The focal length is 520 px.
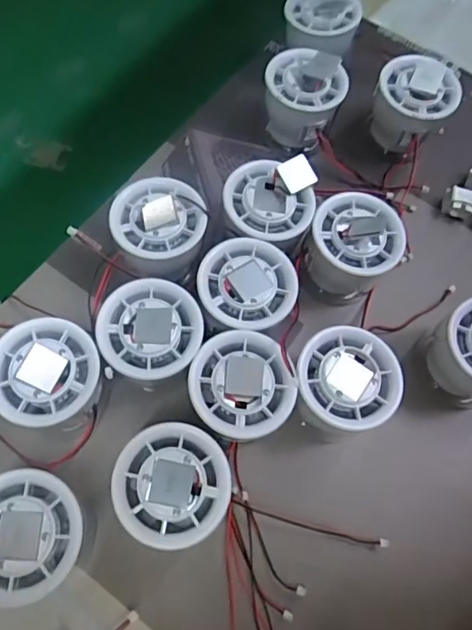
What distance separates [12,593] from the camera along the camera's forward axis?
23.8 cm

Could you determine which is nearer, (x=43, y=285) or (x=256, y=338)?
(x=256, y=338)

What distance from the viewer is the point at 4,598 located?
0.24m

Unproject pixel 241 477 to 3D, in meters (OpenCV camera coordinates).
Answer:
(0.003, 0.094, 0.309)

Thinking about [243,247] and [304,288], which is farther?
[304,288]

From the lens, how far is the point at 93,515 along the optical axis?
11.84 inches

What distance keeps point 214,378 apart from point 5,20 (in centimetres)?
33.4

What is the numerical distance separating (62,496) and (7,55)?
1.189 ft

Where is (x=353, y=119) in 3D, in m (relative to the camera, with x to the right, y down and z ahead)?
(0.098, -0.163, 0.434)

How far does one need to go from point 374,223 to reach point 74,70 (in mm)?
291

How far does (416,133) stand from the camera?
37.6 cm

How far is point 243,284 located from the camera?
303 millimetres

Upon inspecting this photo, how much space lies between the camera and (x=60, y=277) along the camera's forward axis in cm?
35.1

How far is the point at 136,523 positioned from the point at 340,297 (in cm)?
19.5

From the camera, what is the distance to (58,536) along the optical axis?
24.6cm

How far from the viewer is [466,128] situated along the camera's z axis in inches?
17.71

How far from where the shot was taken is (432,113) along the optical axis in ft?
1.20

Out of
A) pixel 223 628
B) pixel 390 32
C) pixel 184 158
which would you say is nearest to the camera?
pixel 223 628

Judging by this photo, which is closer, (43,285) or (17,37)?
(43,285)

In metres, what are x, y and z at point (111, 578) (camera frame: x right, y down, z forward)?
(-0.069, 0.145, 0.290)

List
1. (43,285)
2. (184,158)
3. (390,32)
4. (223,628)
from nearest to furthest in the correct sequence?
(223,628) → (43,285) → (184,158) → (390,32)

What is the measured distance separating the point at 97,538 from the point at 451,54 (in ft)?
1.52

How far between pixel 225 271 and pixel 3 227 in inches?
13.10
